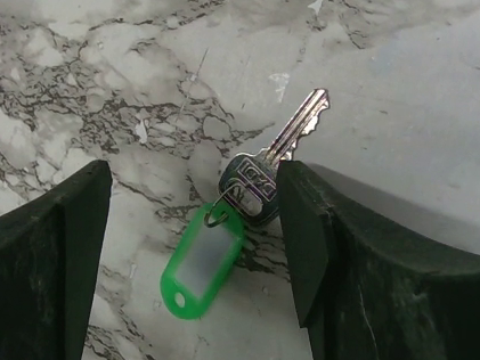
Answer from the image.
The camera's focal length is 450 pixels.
Input: When the green plastic tag is moved to the silver metal key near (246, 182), is the motion up or down in the image?
a) up b) down
Output: a) up
Input: gripper left or right of the silver metal key?
a) right b) left
Output: b) left
